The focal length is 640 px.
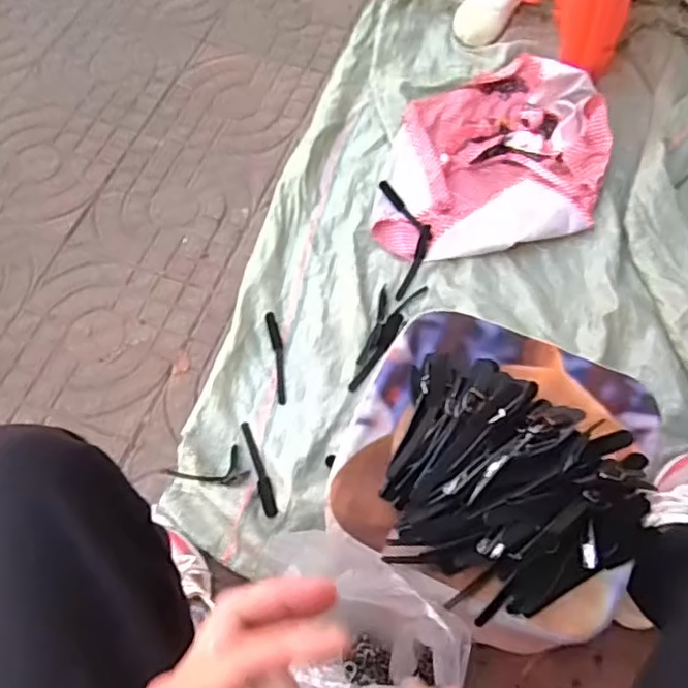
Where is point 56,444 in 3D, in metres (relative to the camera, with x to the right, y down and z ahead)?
(-0.168, 0.059, 0.375)

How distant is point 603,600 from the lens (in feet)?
1.703

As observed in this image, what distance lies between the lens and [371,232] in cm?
101.8

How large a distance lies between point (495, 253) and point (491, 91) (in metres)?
0.388

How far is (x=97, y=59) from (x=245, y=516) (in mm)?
939

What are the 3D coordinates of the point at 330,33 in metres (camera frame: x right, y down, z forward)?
(-0.028, -0.619, 1.278)

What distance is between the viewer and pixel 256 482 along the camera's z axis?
2.714ft

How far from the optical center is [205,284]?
3.223 feet

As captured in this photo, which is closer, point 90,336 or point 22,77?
point 90,336

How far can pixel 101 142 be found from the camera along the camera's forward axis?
1.126m

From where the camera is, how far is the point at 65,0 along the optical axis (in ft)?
4.323

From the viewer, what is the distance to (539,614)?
0.520m

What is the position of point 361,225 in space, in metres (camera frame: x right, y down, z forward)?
(0.027, -0.190, 1.027)

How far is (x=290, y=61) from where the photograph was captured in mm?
1234

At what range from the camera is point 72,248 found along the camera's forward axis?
1004mm

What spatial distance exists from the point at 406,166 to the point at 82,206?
0.541 meters

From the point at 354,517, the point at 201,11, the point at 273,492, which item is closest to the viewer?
the point at 354,517

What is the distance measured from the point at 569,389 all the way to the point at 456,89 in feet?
2.524

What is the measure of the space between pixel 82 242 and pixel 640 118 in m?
1.003

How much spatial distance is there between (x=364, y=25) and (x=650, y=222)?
67.2cm

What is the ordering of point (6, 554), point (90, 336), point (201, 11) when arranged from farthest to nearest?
point (201, 11), point (90, 336), point (6, 554)

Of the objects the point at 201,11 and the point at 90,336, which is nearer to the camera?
the point at 90,336

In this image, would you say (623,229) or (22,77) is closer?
(623,229)
